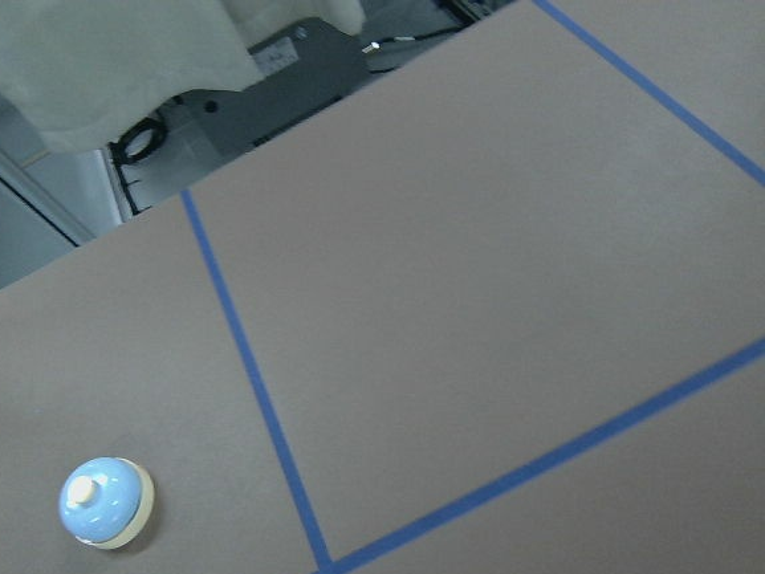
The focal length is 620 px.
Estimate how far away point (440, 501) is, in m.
0.39
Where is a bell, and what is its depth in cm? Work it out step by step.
Pixel: (106, 503)
Opposite edges: (106, 458), (106, 550)
Size in the image = 550 - 458 = 92 px
Real size ≈ 6.5 cm
Distance from the camera = focal length × real size / size in the image = 620 × 6.5 / 92 = 43.8 cm
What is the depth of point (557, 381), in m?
0.41
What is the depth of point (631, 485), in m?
0.36
